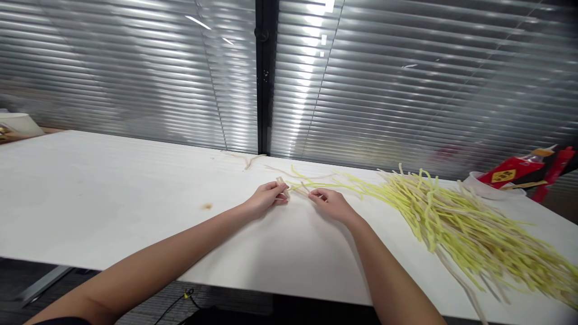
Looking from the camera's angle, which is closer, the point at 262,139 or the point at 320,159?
the point at 262,139

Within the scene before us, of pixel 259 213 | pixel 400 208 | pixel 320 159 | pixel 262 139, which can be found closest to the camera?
pixel 259 213

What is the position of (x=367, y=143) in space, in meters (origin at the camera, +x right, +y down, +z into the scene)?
(0.294, -0.096, 0.572)

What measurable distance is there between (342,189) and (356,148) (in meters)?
0.281

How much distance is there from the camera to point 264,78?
388mm

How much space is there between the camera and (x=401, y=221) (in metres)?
0.373

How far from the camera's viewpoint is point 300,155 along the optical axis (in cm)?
63.2

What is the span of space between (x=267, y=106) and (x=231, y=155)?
27.9 cm

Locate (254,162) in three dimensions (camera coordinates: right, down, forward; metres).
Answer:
(-0.148, 0.010, 0.520)

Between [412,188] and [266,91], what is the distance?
23.11 inches

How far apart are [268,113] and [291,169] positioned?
26.1cm

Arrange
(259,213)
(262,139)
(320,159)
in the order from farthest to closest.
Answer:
(320,159), (262,139), (259,213)

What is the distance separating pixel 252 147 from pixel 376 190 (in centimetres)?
50.5

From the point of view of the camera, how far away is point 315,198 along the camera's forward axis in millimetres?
342

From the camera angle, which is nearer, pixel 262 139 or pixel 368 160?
pixel 262 139

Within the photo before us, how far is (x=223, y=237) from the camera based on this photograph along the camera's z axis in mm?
253

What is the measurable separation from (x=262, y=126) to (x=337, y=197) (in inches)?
15.22

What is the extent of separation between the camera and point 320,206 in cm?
32.6

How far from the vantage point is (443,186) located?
53.4 cm

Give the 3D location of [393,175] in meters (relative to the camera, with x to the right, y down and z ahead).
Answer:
(0.363, 0.073, 0.519)

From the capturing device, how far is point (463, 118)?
1.549ft

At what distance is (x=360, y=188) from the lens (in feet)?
1.484

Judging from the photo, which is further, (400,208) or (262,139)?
(262,139)
